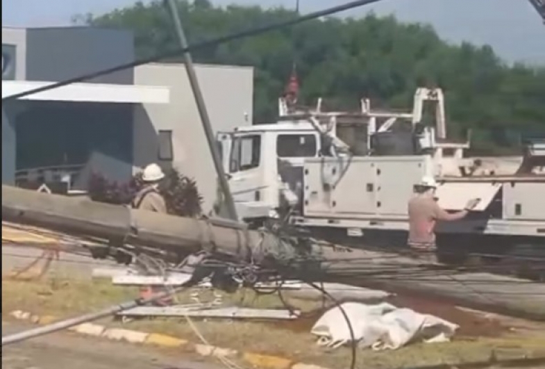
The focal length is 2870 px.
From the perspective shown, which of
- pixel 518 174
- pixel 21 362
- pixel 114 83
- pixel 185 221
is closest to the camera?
pixel 185 221

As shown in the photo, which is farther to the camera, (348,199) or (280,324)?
(348,199)

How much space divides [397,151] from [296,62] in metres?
2.01

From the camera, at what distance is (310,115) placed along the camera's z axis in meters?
41.6

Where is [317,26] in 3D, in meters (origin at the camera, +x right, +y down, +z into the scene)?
(0.58, -2.04, 37.06)

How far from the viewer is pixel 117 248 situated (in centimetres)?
1296

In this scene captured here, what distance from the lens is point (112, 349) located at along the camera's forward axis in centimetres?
2491

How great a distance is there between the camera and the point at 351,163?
132 feet

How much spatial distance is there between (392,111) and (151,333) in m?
17.7

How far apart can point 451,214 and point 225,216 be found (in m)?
18.7

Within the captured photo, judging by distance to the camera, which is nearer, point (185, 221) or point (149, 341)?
point (185, 221)

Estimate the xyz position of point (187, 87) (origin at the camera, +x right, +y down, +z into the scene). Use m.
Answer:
(-1.32, -1.52, 44.81)

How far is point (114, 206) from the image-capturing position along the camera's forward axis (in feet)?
42.1

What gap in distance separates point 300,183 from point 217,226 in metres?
27.6

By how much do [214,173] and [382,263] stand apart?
16.9 metres

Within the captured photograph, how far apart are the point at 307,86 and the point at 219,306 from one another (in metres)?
18.1

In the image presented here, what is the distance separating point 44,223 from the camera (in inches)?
455

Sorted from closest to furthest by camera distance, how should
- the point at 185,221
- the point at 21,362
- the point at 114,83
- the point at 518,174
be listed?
the point at 185,221 → the point at 21,362 → the point at 518,174 → the point at 114,83

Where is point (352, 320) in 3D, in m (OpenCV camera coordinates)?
(0.66, 1.13, 23.77)

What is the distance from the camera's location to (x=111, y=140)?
51.4 metres

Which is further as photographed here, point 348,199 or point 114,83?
point 114,83

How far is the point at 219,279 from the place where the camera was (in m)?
15.3

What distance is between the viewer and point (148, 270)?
1524 cm
